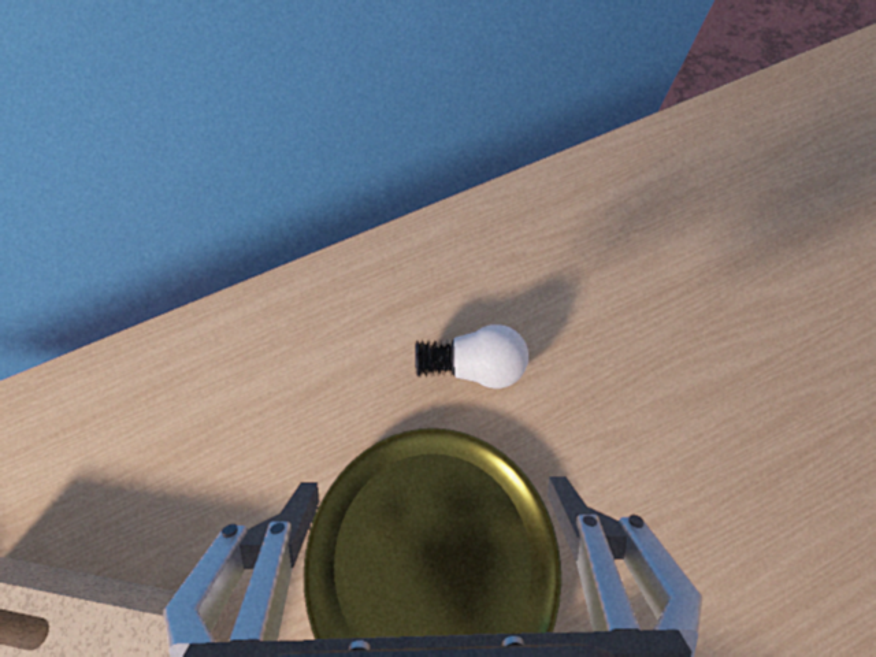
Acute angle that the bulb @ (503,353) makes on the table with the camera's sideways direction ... 1°
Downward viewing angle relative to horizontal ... 66°
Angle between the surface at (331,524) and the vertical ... 63°
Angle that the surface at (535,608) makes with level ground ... 27°
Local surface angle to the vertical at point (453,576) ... 90°
